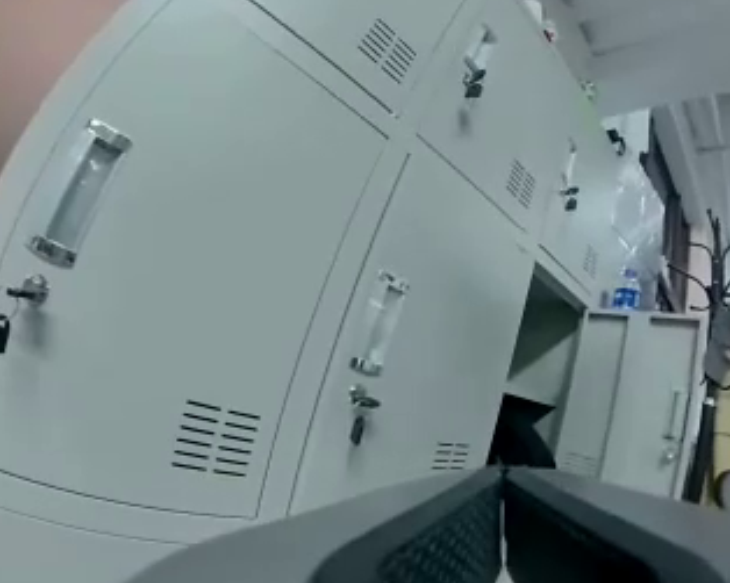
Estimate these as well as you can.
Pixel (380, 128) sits 15.2 inches from the camera.
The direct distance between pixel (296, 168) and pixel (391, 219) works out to 4.6 inches.
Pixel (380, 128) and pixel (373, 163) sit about 1.7 inches from each other.
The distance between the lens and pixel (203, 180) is 11.9 inches.
